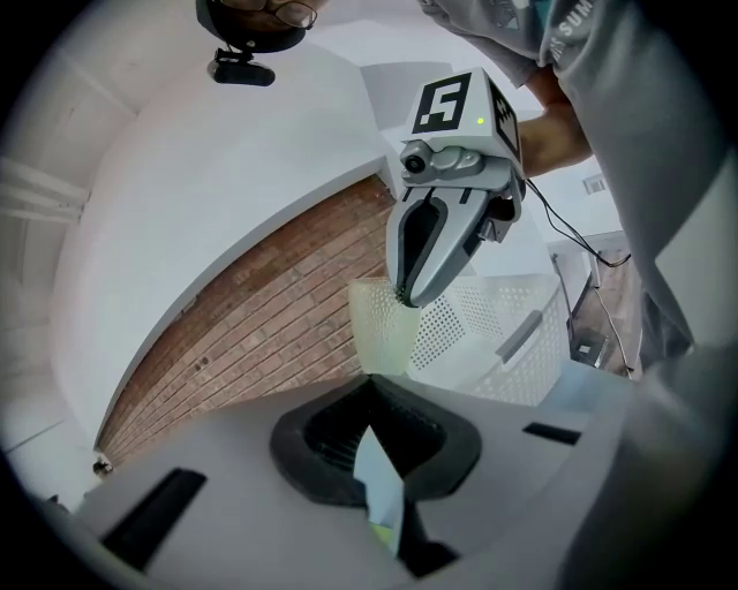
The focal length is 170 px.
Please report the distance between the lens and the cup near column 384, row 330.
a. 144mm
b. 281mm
a
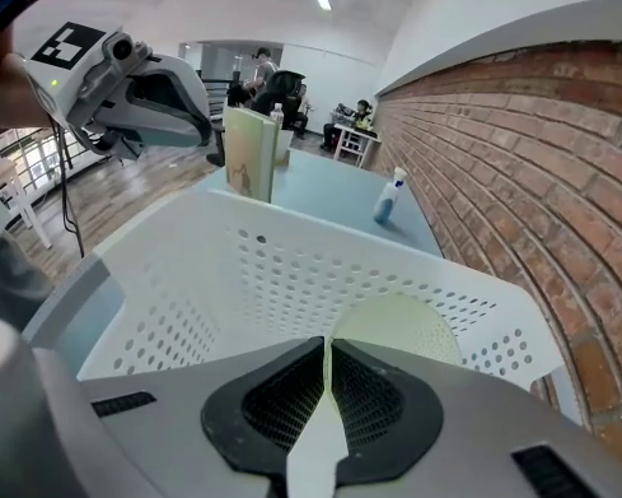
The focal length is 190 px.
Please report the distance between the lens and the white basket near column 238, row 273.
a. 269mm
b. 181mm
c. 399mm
b
